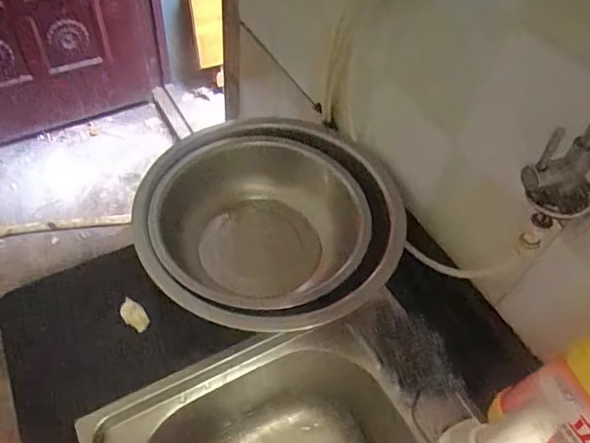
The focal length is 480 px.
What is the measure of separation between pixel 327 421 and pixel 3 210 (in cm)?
141.4

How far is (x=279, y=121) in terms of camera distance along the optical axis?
0.707 meters

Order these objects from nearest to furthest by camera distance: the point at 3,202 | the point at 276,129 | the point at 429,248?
the point at 429,248, the point at 276,129, the point at 3,202

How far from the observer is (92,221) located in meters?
1.532

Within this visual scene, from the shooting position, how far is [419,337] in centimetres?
58.1

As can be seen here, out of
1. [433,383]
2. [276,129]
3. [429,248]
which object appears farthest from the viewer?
[276,129]

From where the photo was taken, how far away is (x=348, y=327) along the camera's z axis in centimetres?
61.6

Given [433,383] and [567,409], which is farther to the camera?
[433,383]

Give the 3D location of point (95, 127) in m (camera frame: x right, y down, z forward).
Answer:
(-0.773, -0.363, 1.816)

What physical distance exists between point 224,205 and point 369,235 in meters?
0.231

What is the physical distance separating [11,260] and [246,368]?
1188 millimetres

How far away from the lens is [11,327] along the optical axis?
0.571 meters

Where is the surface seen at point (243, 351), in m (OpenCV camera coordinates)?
(-0.064, 0.159, 0.585)

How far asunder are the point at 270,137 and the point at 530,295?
1.301ft

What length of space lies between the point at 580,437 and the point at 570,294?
19.9 cm

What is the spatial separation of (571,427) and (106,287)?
1.755 feet

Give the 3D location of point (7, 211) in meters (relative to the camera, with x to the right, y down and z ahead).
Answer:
(-0.988, -0.036, 1.588)

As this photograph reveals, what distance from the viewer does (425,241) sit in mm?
626

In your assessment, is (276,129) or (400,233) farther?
(276,129)

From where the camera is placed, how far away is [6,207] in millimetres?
1586

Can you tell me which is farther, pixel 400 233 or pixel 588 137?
pixel 400 233

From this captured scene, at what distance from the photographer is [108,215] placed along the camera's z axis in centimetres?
154.1

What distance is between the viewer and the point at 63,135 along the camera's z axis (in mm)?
1768
